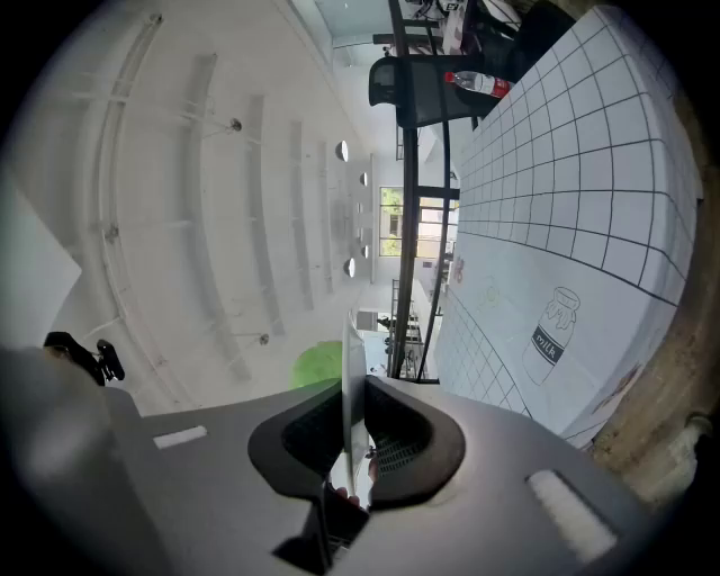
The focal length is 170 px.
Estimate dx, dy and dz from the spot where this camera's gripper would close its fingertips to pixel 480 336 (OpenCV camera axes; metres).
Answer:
(0.402, 0.097, 0.376)

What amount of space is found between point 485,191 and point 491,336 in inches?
18.61

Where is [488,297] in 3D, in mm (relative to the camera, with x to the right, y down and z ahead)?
(402, 20, 461)

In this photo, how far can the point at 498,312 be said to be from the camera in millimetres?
402

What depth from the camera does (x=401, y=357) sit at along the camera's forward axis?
3.812 ft

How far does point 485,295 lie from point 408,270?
48.8 cm

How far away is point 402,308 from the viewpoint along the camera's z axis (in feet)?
3.335

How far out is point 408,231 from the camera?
85.5cm

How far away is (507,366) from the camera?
32.7 cm

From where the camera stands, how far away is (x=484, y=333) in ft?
1.532

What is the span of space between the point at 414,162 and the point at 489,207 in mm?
504

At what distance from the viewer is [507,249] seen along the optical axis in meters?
0.367

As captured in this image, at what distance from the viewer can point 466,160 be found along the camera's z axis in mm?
550

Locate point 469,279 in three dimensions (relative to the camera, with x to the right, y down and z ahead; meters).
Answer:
(0.428, -0.046, 0.603)

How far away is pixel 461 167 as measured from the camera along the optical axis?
0.601m

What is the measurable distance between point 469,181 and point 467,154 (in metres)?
0.128

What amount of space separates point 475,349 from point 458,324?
0.599ft

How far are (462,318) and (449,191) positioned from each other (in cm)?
64.5

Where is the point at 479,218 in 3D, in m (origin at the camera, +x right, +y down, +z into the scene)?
(0.424, -0.258, 0.508)
